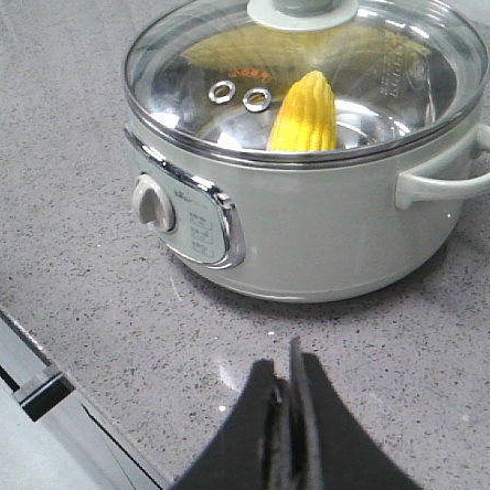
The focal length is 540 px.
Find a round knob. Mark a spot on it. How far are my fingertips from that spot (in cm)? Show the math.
Where the fingertips would meet: pixel (290, 401), depth ≈ 11.7 cm
Round knob: pixel (153, 209), depth ≈ 35.0 cm
Ahead = object depth − fingertip depth = 35.0 − 11.7 = 23.3 cm
Right of the fingertips ≈ -8.2 cm
Down from the fingertips ≈ -6.0 cm
Straight-line distance = √(ahead² + right² + down²) = √(23.3² + (-8.2)² + (-6.0)²) = 25.4 cm
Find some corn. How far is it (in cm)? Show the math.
Location: (306, 120)
Opposite edges: (279, 110), (334, 110)
Size in the image = 334 − 279 = 55 px
Actual size ≈ 4.2 cm
Distance = focal length × actual size ÷ size in the image = 540 × 4.2 ÷ 55 = 41.2 cm
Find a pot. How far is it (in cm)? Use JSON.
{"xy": [336, 223], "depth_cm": 31.4}
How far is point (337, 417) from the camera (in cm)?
8.7
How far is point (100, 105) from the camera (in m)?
0.600
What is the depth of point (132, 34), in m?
0.717
